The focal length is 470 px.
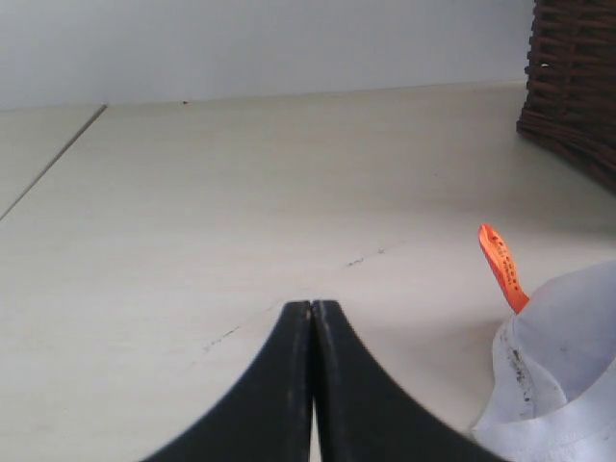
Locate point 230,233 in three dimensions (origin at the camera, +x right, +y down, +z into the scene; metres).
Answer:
(-0.066, 0.021, 0.414)

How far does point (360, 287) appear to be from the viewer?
349 mm

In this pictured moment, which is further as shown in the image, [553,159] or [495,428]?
[553,159]

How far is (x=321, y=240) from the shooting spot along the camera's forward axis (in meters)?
0.398

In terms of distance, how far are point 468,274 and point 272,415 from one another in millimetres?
309

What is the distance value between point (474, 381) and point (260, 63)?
48.2 centimetres

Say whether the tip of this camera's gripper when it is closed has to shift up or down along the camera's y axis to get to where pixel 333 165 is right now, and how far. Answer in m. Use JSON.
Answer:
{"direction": "up", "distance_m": 0.079}

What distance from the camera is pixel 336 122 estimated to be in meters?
0.576

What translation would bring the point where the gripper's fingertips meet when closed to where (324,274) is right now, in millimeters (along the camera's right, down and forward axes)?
(13, 18, 244)

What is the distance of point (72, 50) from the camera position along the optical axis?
2.050 ft

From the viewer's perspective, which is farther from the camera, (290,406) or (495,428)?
(495,428)

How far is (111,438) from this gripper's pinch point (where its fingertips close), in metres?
0.211

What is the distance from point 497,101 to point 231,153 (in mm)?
333

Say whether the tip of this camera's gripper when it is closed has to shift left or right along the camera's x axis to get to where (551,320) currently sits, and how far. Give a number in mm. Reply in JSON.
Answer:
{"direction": "right", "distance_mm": 157}

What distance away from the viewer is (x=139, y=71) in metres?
0.639

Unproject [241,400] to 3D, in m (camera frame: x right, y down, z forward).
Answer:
(-0.010, 0.030, 0.074)

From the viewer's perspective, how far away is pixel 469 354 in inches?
11.66

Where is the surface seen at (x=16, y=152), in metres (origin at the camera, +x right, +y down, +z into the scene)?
(-0.342, -0.068, 0.566)

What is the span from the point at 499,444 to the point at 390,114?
413mm

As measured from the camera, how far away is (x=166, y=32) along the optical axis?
0.607 m

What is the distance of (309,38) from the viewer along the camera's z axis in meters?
0.607

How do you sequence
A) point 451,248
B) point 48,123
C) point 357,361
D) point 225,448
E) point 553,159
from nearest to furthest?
1. point 225,448
2. point 357,361
3. point 451,248
4. point 553,159
5. point 48,123

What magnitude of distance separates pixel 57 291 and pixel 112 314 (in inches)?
2.30

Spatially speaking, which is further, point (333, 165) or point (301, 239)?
point (333, 165)

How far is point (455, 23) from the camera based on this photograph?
1.941ft

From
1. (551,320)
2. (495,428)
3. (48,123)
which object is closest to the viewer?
(495,428)

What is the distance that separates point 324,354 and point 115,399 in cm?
25.0
